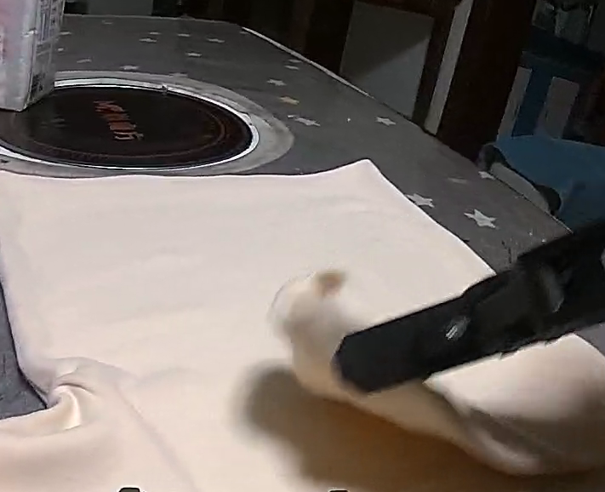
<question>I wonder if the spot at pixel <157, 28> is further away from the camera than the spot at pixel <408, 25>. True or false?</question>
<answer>False</answer>
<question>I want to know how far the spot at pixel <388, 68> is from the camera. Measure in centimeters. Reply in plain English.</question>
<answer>299.0 cm or so.</answer>
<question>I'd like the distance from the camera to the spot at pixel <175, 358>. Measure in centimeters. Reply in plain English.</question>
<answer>The camera is 25.2 cm from the spot at pixel <175, 358>.</answer>
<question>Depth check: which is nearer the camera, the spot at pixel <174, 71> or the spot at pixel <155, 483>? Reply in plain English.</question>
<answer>The spot at pixel <155, 483> is closer.</answer>
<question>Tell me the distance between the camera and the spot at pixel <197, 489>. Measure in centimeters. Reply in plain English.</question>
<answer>Depth: 19.1 cm.</answer>
